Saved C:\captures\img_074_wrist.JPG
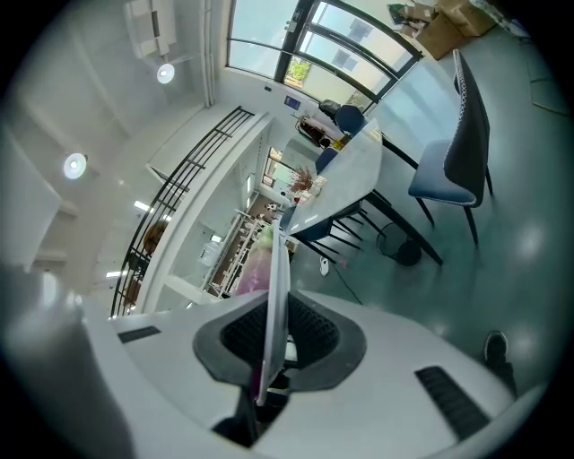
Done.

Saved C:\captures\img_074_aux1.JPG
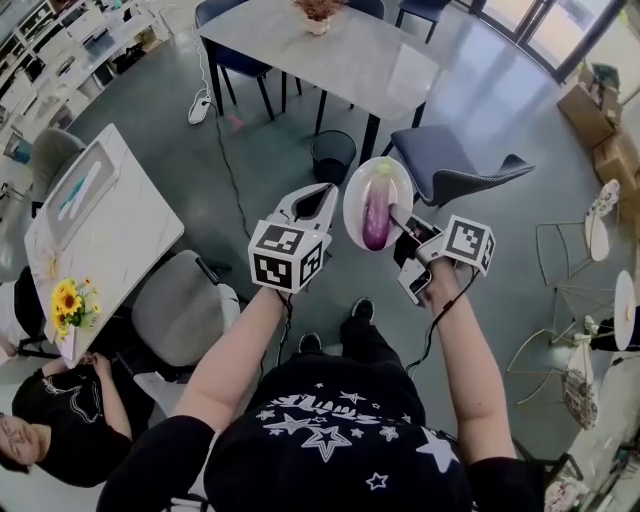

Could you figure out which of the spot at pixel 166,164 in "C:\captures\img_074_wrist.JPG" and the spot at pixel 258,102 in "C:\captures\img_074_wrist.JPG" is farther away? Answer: spot at pixel 258,102 in "C:\captures\img_074_wrist.JPG"
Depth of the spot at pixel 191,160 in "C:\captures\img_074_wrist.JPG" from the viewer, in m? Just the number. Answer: 2.41
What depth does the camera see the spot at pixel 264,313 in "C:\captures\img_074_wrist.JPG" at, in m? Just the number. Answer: 0.09
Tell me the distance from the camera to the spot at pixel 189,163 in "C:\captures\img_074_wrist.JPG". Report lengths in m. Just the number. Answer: 2.41
